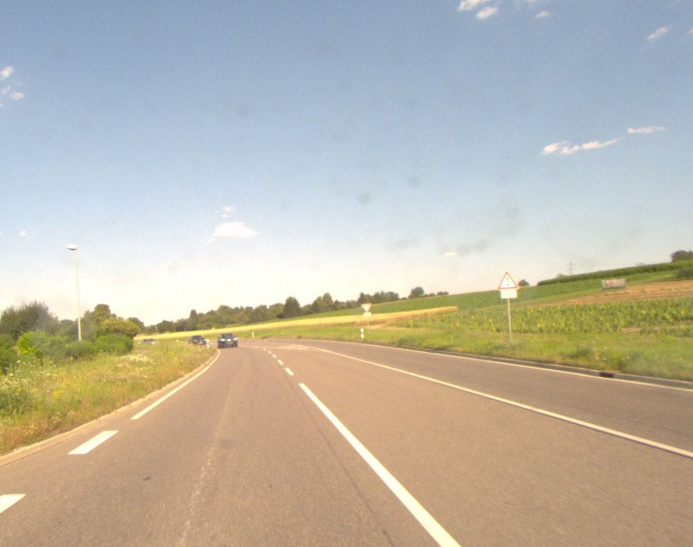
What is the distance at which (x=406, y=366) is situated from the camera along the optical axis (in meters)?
19.0

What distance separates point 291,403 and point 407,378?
505 centimetres

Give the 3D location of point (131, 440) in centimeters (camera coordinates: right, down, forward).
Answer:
(-344, 265, 737)

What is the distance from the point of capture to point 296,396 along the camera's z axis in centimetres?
1180

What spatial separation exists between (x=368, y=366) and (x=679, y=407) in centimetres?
1110

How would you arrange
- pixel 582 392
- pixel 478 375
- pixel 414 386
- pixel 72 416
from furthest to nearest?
pixel 478 375 > pixel 414 386 > pixel 582 392 > pixel 72 416

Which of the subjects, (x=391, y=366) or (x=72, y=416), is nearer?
(x=72, y=416)

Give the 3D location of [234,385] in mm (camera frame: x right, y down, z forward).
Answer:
(-3563, 3469, 15108)

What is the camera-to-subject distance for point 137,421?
29.8ft

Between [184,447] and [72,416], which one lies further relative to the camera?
[72,416]

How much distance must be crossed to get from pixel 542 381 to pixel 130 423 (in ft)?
33.0

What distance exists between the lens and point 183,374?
17.3 m

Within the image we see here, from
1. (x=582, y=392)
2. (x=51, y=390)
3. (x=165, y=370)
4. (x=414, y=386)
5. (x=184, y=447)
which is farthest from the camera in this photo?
(x=165, y=370)

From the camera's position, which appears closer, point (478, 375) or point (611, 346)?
point (478, 375)

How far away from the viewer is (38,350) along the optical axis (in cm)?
2500

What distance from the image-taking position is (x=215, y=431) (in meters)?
7.94

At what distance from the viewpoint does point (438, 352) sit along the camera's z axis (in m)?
24.7

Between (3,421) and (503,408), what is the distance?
8744mm

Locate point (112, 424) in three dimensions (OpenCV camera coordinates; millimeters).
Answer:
(-4405, 2813, 8617)

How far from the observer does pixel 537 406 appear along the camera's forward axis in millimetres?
9815

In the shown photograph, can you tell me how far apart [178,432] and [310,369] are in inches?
450

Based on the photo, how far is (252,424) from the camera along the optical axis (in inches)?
333

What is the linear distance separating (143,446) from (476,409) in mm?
5989
